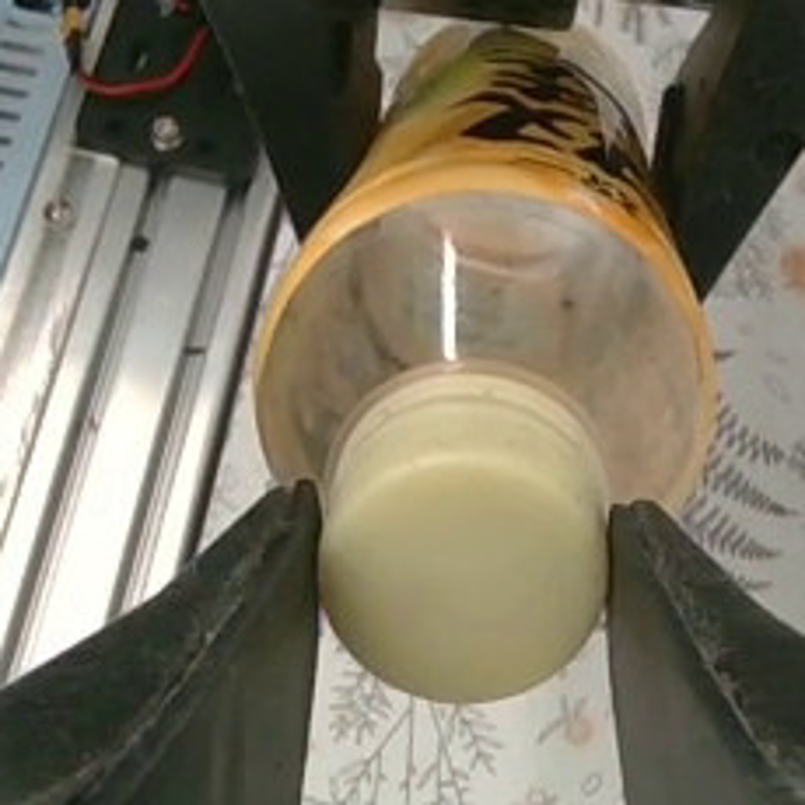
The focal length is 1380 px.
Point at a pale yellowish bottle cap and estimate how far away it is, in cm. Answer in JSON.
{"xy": [463, 530], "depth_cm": 13.8}
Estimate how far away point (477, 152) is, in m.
0.18
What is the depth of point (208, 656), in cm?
9.7
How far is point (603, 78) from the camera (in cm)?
25.3
